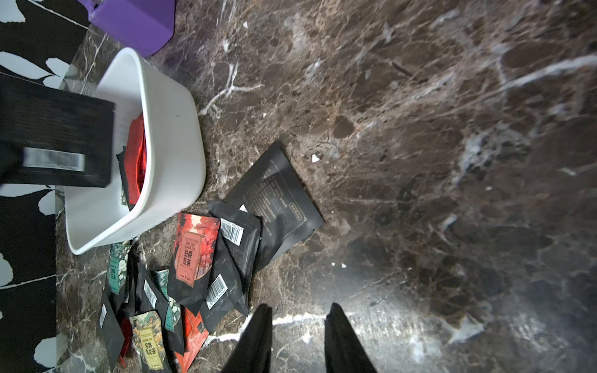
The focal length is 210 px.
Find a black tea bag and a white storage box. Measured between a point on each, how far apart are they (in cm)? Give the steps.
Black tea bag: pixel (268, 193), depth: about 18.5 cm
White storage box: pixel (100, 222), depth: about 29.9 cm
Gap across the image: about 25.8 cm
Depth gap = 29.9 - 18.5 = 11.4 cm
Total distance = sqrt(gap across the image^2 + depth gap^2) = sqrt(25.8^2 + 11.4^2) = 28.2 cm
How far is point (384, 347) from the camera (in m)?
0.135
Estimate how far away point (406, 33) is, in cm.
13.5
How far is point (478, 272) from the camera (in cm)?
11.2
